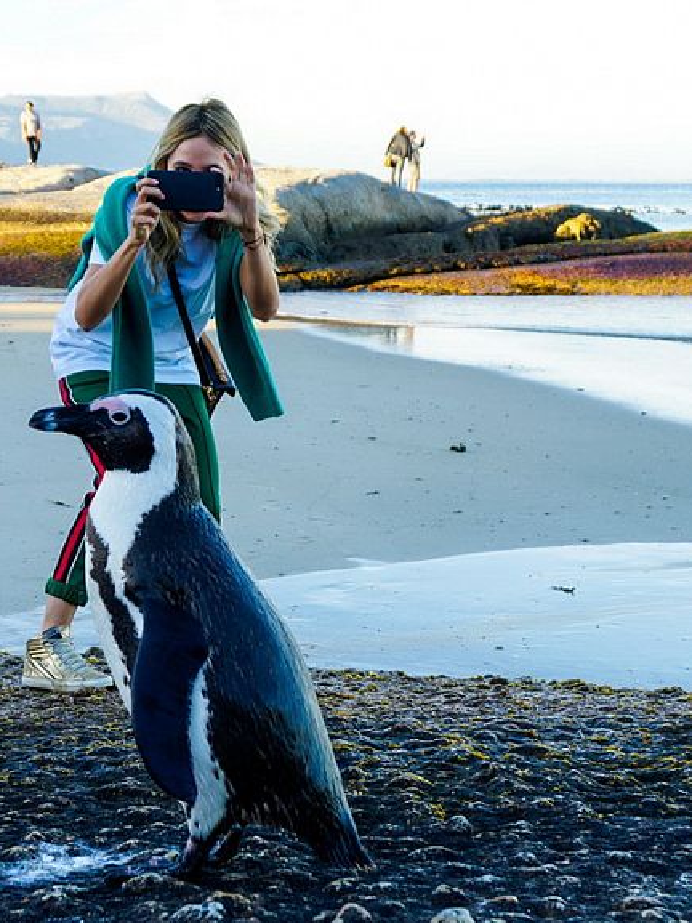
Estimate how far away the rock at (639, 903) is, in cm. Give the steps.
Opposite edges: (616, 906), (660, 902)
True size ≈ 8.7 cm
Size in the image = √((660 − 616)² + (906 − 902)²) = 44 px
Focal length ≈ 1330 px
Depth = focal length × true size ÷ size in the image = 1330 × 8.7 ÷ 44 = 263.0 cm
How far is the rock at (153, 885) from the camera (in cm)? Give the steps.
Opposite edges: (113, 885), (187, 882)
True size ≈ 15.1 cm
Size in the image = √((187 − 113)² + (885 − 882)²) = 74 px
Depth = focal length × true size ÷ size in the image = 1330 × 15.1 ÷ 74 = 271.4 cm
